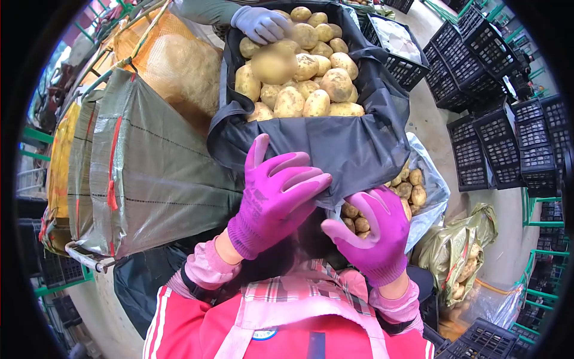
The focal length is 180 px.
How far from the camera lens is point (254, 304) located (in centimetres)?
22.2

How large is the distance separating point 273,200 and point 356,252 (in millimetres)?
113

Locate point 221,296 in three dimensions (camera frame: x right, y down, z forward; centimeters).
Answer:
(-13.5, 18.7, 27.9)

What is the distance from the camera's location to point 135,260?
1.765ft

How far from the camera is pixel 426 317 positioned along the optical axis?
640 millimetres

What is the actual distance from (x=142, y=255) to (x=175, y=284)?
533mm

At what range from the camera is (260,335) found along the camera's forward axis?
0.17 meters

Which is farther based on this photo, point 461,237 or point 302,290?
point 461,237

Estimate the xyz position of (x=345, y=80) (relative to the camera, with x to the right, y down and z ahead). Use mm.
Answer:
(103, -234, 318)

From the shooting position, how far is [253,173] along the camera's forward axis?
228mm

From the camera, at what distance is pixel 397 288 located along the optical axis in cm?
21.1

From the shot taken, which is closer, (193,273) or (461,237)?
(193,273)

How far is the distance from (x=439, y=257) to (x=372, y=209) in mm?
629

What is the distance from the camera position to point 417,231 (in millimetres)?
580

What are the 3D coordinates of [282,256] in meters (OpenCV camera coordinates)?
(-0.036, 0.173, 0.489)

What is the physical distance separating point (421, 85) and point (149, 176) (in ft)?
5.24

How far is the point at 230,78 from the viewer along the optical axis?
313 millimetres

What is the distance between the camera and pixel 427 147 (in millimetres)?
889

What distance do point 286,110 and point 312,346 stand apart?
39.1 cm

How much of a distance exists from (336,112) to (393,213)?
25.7 centimetres
